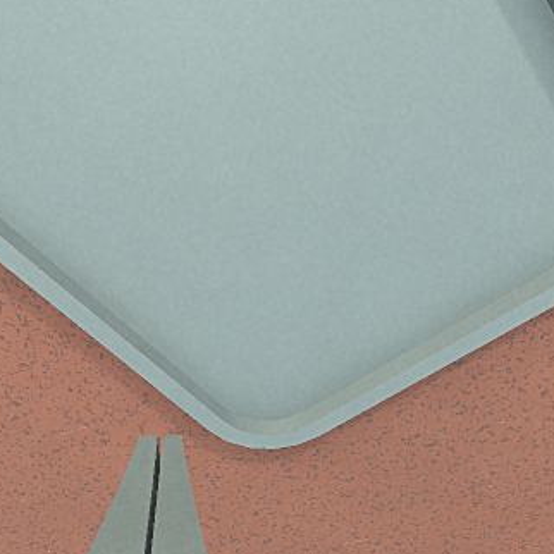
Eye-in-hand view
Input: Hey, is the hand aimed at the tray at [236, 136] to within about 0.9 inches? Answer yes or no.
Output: no
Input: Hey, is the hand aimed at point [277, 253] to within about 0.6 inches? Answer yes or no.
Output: no
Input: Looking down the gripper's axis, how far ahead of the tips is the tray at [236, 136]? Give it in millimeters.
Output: 104
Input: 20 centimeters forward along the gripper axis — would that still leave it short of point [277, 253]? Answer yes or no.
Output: no
